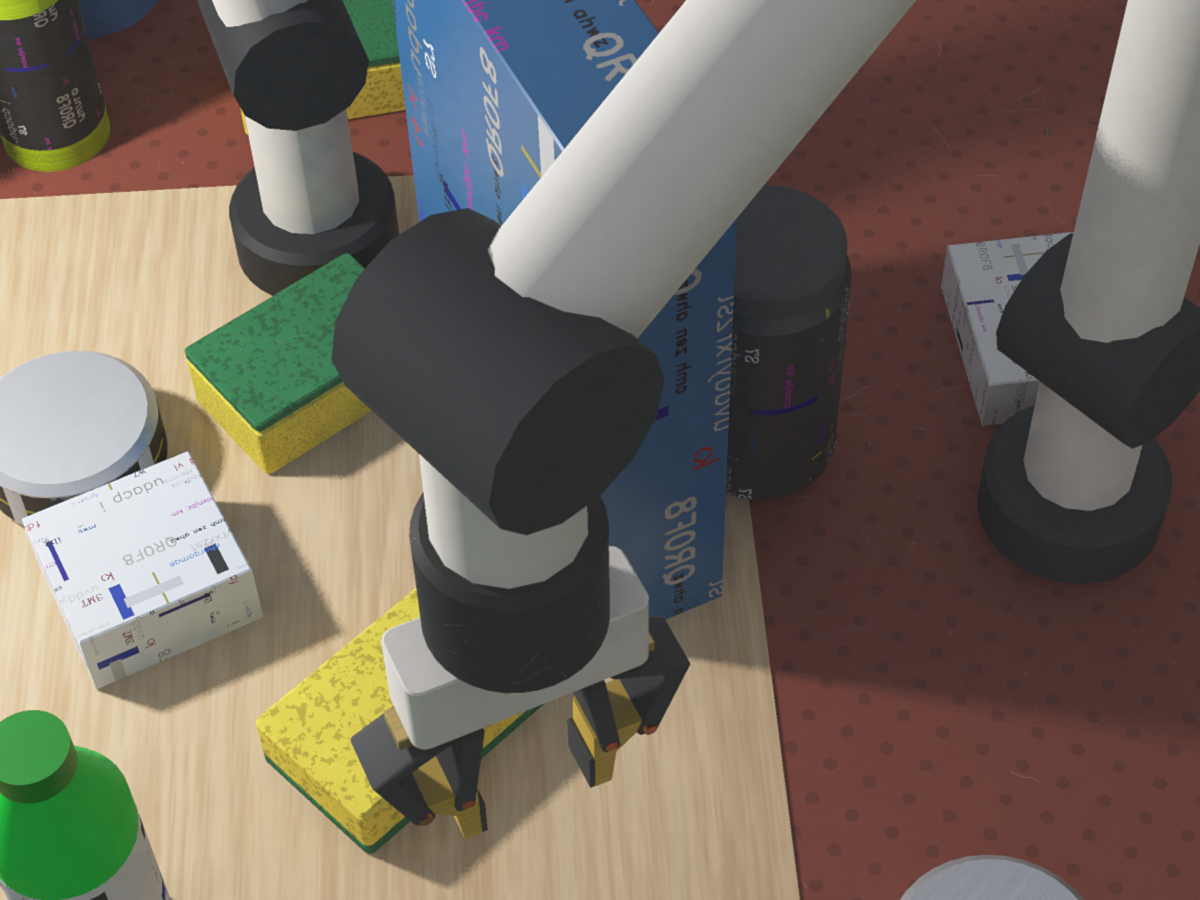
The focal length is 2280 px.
[request] between the box @ [143, 569] and the point at [1082, 160] which is further from camera
[reply] The point at [1082, 160]
[request] between the point at [507, 538] and the can @ [73, 429] which is further from camera
[reply] The can @ [73, 429]
[request] between the point at [156, 353] and the jar @ [786, 342] which is further from camera
[reply] The point at [156, 353]
[request] between the point at [840, 227] and the point at [56, 157] which is further from camera
[reply] The point at [56, 157]
[request] between the point at [1141, 287] and the sponge @ [280, 369] which is further from camera
[reply] The sponge @ [280, 369]
